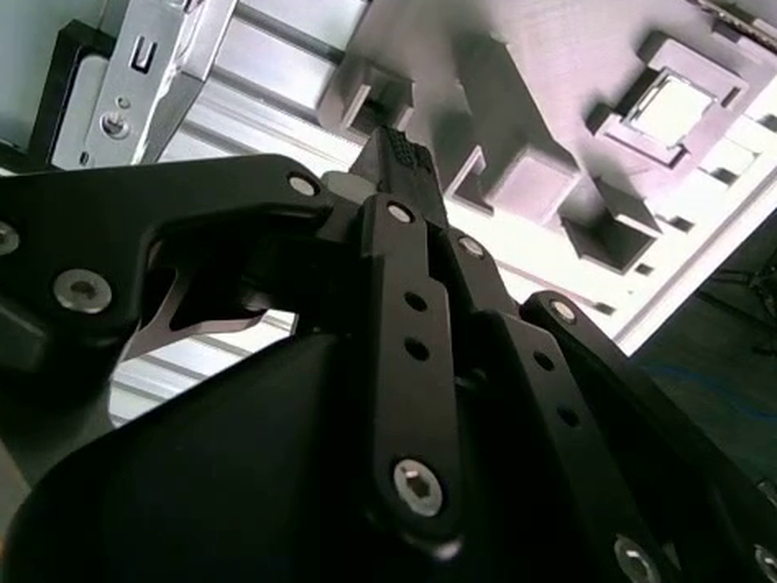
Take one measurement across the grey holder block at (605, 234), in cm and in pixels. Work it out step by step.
Actual span ≈ 4.9 cm
Endpoints: (585, 259), (637, 197)
Span in pixels = √((637 − 585)² + (259 − 197)²) = 81 px
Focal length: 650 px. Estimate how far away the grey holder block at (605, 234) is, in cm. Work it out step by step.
Depth = focal length × actual span / span in pixels = 650 × 4.9 / 81 = 39.3 cm
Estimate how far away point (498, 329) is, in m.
0.10
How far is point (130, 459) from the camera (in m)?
0.06
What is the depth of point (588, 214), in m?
0.41
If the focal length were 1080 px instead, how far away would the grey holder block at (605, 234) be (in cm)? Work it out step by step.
Depth = focal length × actual span / span in pixels = 1080 × 4.9 / 81 = 65.3 cm
